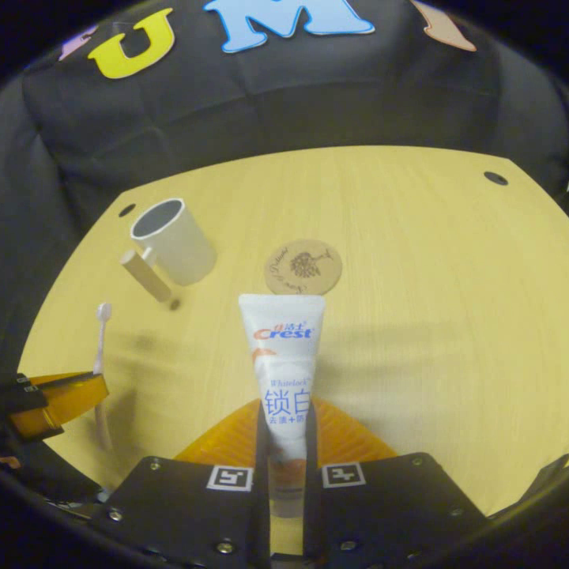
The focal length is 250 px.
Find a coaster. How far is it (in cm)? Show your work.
Pixel: (305, 263)
Endpoints: (265, 267), (341, 267)
Span in the image = 341 - 265 = 76 px
Actual span ≈ 9.5 cm
Depth = focal length * actual span / span in the image = 250 * 9.5 / 76 = 31.2 cm
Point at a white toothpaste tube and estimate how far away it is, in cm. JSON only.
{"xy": [280, 317], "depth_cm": 11.2}
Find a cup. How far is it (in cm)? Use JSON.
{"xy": [168, 235], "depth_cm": 25.5}
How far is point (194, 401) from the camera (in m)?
0.232
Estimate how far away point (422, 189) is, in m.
0.346
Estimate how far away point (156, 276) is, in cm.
25.2
